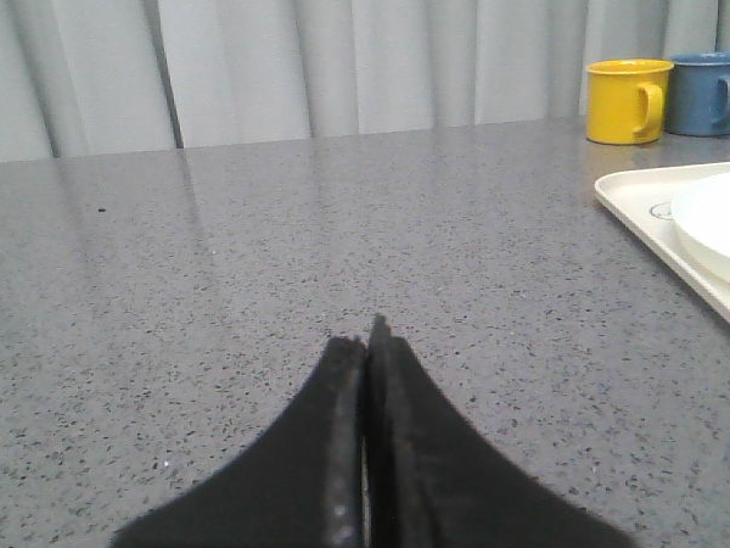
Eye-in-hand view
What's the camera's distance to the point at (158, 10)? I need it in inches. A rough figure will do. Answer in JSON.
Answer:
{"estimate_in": 25}
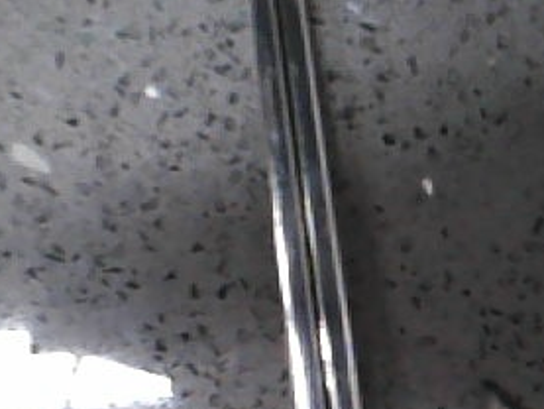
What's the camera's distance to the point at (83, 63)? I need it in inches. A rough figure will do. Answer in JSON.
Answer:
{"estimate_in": 7}
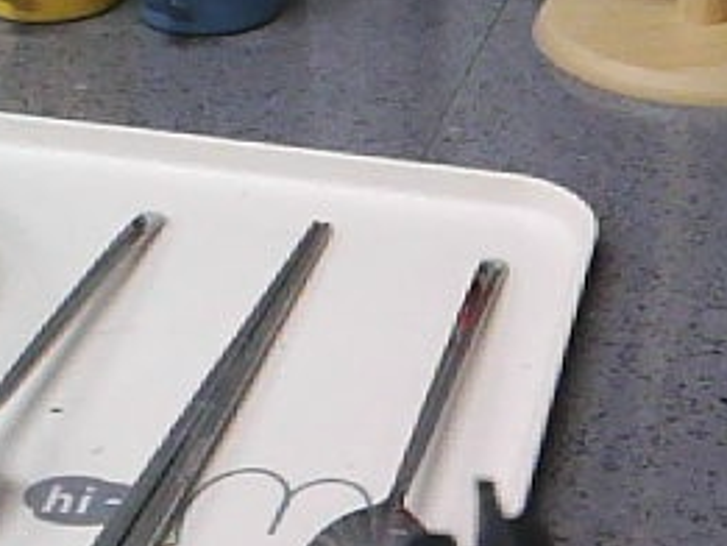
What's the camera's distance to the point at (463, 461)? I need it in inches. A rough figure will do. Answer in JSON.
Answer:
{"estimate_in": 15}
